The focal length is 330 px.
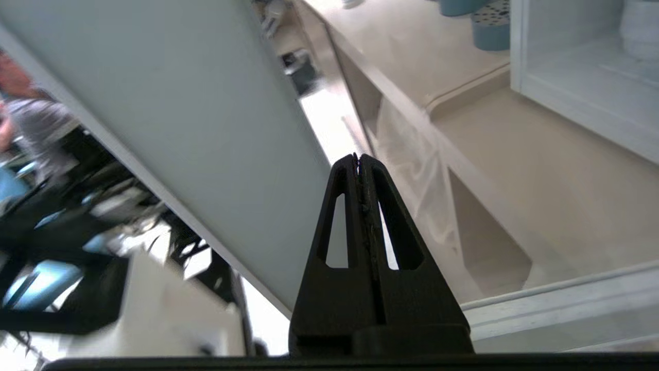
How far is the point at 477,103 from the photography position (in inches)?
22.37

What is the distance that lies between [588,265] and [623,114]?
0.606ft

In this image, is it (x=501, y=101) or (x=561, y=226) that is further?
(x=501, y=101)

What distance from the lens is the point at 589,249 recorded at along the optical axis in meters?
0.345

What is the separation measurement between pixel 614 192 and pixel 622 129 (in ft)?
0.246

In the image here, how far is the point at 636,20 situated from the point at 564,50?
0.077 metres

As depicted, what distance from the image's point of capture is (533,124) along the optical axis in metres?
0.492

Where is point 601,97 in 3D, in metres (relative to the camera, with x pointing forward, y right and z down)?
(0.411, 0.335, -0.108)

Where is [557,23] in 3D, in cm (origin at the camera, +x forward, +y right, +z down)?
(44.2, 30.2, -21.4)

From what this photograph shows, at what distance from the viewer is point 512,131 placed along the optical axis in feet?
1.642

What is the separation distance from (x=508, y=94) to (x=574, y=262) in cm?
31.8

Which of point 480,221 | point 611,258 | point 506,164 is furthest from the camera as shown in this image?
point 480,221

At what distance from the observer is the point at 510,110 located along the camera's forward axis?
531mm

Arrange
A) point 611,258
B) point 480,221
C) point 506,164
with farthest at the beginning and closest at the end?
point 480,221, point 506,164, point 611,258

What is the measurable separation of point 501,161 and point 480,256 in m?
0.413

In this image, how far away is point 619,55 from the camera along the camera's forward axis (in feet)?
1.455

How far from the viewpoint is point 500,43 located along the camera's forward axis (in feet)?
2.081

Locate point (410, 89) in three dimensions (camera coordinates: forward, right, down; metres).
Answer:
(0.701, 0.166, -0.199)

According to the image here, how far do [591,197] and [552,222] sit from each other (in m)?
0.054

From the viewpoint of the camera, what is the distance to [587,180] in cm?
39.6

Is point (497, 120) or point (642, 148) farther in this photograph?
point (497, 120)

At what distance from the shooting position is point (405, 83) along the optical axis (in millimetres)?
727

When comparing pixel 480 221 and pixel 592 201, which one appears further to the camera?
pixel 480 221
